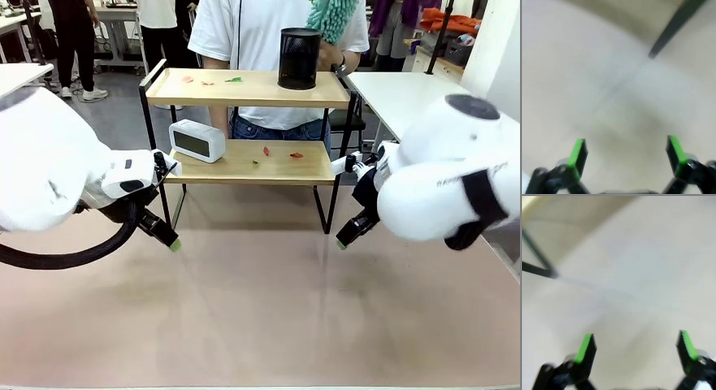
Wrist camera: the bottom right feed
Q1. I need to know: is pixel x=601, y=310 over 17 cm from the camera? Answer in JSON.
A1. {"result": true}

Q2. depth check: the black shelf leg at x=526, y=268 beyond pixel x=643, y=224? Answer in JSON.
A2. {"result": false}

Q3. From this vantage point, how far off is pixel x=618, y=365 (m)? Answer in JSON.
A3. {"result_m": 0.247}

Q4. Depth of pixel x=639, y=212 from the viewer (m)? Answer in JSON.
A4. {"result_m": 0.252}

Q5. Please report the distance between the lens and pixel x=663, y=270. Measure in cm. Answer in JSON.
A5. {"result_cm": 25.2}

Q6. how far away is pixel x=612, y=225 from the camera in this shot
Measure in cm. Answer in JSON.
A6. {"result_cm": 25.0}

